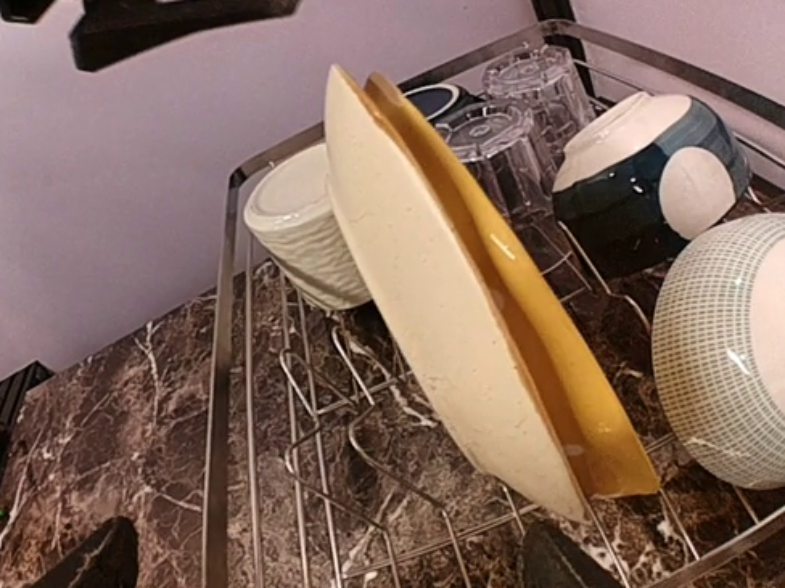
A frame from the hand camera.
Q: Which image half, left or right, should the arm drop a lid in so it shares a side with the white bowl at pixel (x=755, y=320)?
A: right
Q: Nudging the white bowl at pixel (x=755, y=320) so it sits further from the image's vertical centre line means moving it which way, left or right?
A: right
